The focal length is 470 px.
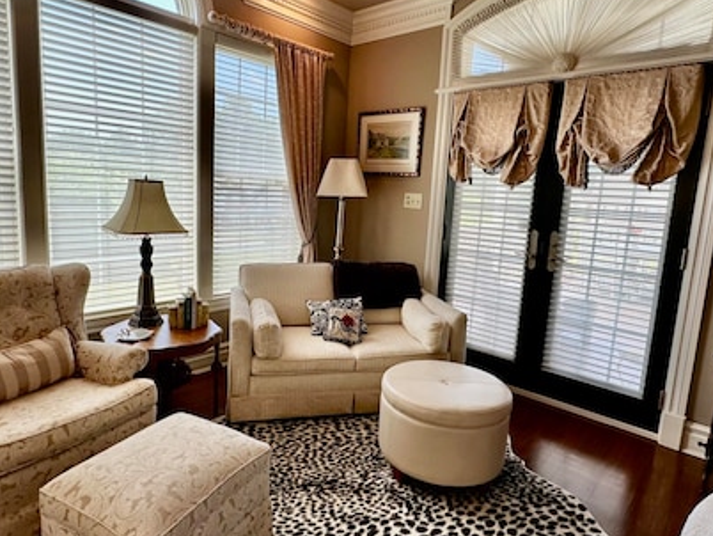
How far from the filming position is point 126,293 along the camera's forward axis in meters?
2.88

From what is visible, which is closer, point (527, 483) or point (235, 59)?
point (527, 483)

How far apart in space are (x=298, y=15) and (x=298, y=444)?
3.00m

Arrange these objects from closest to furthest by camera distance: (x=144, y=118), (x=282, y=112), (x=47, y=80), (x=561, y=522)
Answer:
(x=561, y=522), (x=47, y=80), (x=144, y=118), (x=282, y=112)

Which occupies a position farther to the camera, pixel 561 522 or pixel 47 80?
pixel 47 80

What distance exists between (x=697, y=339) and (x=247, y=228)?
289cm

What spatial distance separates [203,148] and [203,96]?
333mm

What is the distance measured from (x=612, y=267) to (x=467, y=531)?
5.92 ft

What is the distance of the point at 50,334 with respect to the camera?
81.5 inches

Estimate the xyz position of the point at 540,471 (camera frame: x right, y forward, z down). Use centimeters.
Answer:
(91, 240, 101)

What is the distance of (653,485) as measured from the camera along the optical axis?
2.36 metres

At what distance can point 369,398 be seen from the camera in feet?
8.97

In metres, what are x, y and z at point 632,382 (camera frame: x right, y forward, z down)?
(1.63, 2.87, 0.68)

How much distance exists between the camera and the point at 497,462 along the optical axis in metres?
2.09

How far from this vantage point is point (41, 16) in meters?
2.32

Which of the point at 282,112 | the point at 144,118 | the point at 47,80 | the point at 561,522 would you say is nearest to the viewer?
the point at 561,522

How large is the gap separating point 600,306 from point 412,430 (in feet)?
5.30

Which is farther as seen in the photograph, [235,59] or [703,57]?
[235,59]

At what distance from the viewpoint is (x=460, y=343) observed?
2870mm

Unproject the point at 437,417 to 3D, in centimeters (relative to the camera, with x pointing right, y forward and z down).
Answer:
(33, 198, 62)

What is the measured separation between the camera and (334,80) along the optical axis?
12.7ft

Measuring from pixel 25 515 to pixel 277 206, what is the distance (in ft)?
8.28

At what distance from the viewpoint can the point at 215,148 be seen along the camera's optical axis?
3.21 metres
